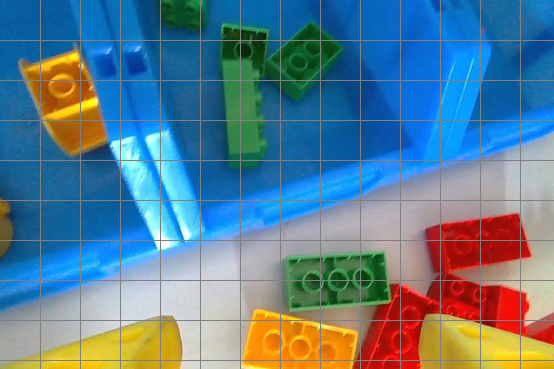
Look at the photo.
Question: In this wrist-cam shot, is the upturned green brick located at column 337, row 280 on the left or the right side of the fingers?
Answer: Right.

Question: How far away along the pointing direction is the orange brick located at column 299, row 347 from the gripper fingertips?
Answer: 88 millimeters.

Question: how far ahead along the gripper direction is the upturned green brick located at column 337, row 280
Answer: 119 millimeters.

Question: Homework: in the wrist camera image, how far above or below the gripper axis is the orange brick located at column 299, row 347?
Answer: Down: 101 millimeters.

